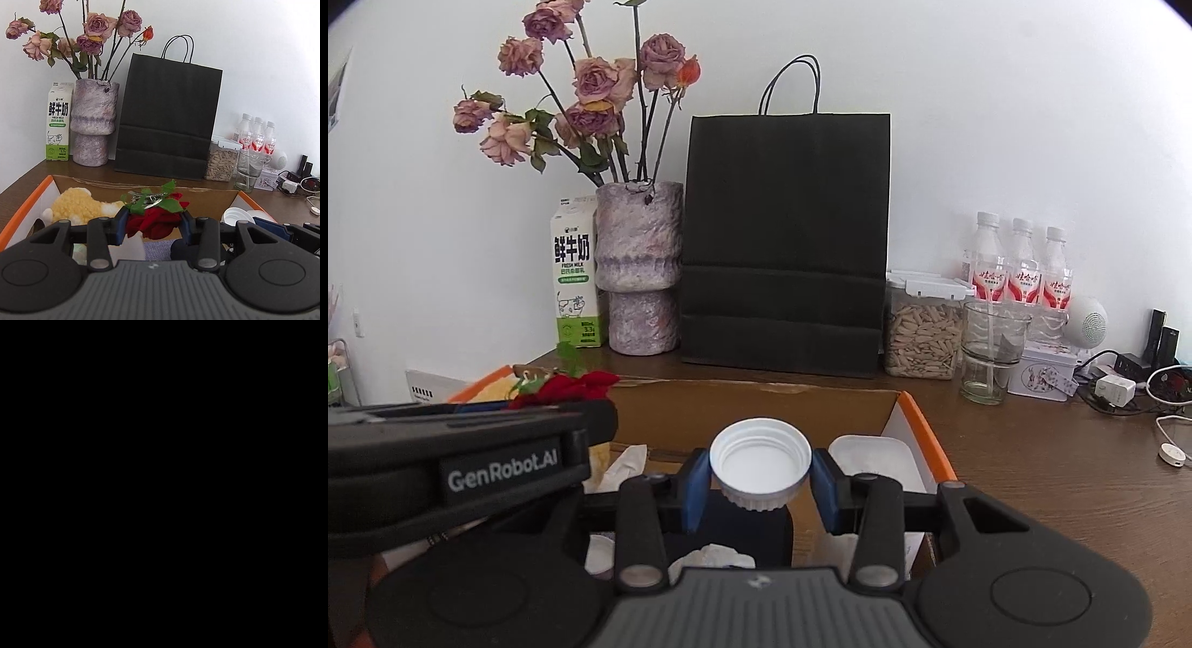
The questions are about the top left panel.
Prompt: what depth is the yellow plush toy at column 77, row 204 at
[inches]
Response: 6.7

Prompt: Kindly provide the distance between the yellow plush toy at column 77, row 204 and the metal hair clip at column 148, row 197. [inches]
Response: 3.3

Prompt: How far from the camera would you say the metal hair clip at column 148, row 197 is, in inches?
Response: 5.5

Prompt: Please report the distance between the lens and the open cardboard box at column 204, row 197. [inches]
Response: 11.8

